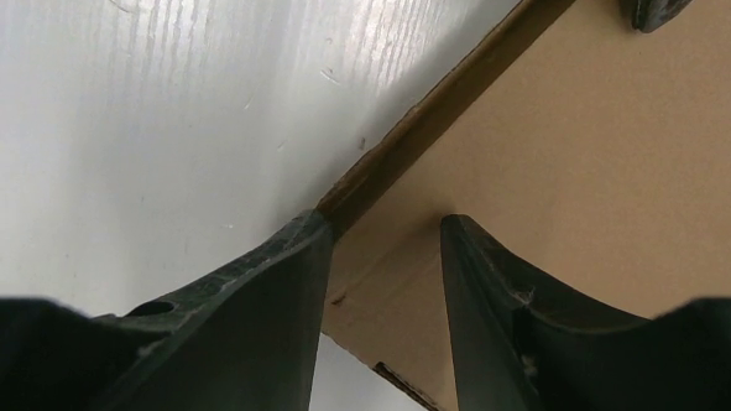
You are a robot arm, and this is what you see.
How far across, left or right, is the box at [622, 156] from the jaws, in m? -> 0.078 m right.
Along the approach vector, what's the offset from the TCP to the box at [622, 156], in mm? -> 22 mm.
